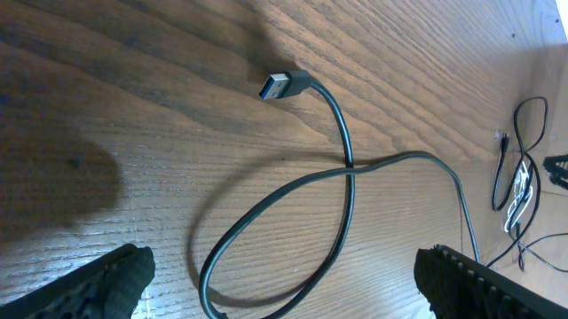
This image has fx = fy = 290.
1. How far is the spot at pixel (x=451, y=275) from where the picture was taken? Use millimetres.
Roughly 75 mm.
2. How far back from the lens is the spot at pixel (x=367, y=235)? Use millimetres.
Maybe 236 mm.
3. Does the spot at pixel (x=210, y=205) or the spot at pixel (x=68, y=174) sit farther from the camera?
The farther one is the spot at pixel (x=210, y=205).
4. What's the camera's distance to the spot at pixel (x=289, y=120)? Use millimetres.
I'd say 164 mm.
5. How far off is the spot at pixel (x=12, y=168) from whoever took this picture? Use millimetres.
Depth: 90 mm.
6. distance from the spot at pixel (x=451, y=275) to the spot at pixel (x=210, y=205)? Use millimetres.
Around 102 mm.
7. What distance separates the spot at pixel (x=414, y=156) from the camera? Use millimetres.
The spot at pixel (x=414, y=156) sits about 266 mm away.
